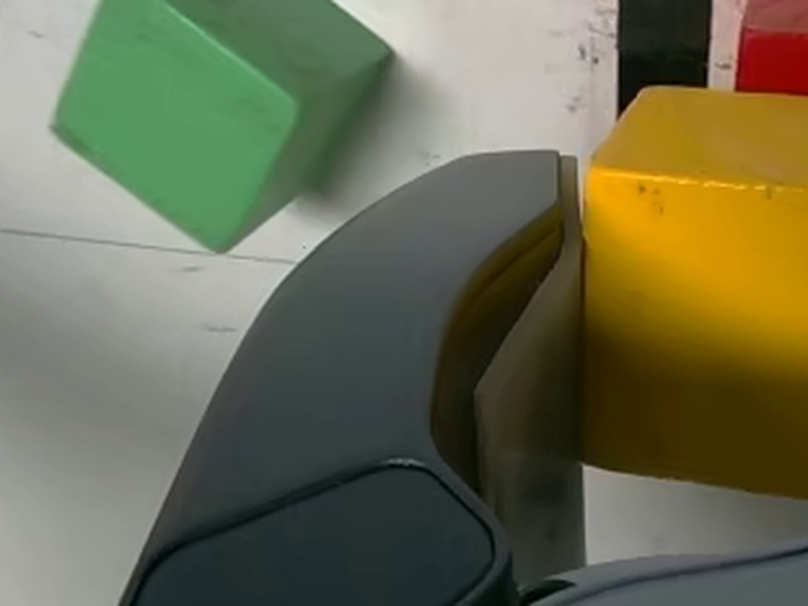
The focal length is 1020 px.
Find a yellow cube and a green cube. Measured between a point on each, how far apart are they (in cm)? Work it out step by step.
Yellow cube: at (765, 231), depth: about 10.1 cm
Green cube: at (218, 84), depth: about 17.5 cm
Difference across the image: about 8.4 cm
Depth difference = 17.5 - 10.1 = 7.4 cm
Straight-line distance = sqrt(difference across the image^2 + depth difference^2) = sqrt(8.4^2 + 7.4^2) = 11.2 cm
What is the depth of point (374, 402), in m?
0.082
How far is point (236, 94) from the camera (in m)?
0.175
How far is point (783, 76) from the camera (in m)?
0.151
